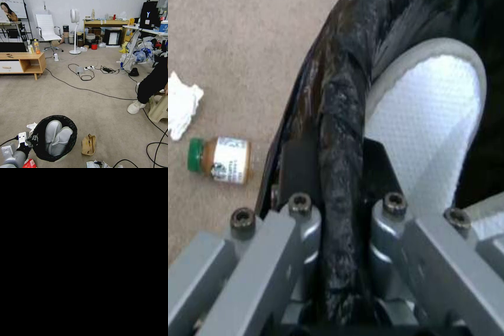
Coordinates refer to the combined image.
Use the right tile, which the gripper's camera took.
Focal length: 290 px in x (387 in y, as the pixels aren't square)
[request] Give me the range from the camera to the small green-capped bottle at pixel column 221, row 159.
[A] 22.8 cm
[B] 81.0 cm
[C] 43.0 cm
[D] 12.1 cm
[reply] [C] 43.0 cm
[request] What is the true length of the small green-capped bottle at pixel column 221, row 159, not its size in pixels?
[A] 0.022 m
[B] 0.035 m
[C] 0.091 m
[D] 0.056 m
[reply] [C] 0.091 m
